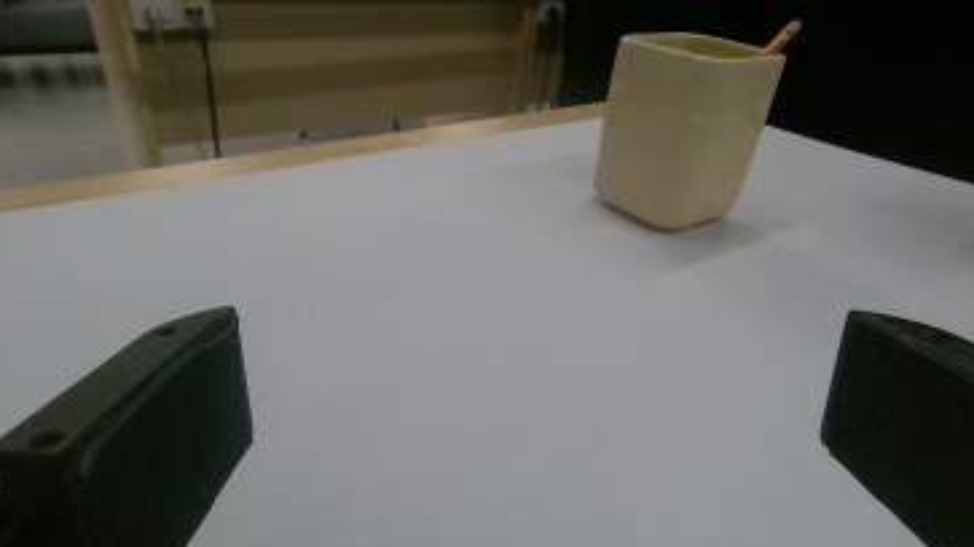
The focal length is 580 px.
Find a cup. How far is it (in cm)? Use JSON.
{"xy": [693, 81], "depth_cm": 33.6}
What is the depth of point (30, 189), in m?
0.422
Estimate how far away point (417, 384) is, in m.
0.250
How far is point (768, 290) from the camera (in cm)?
34.0
